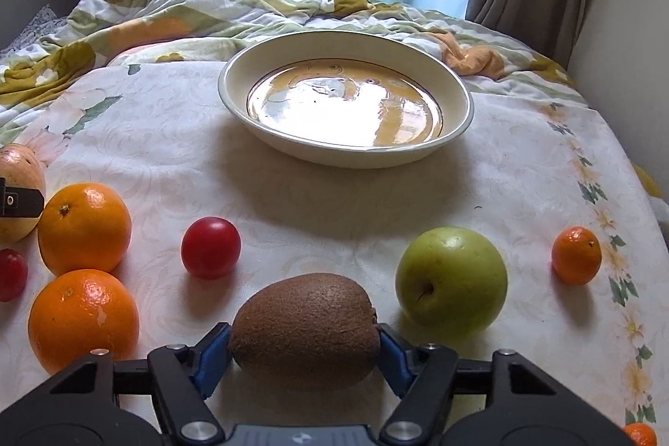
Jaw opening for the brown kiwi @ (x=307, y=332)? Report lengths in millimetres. Just about 53 mm.
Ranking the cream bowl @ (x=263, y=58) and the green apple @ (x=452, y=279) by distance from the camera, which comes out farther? The cream bowl lies farther out.
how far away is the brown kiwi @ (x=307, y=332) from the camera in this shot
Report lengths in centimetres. 11.4 cm.
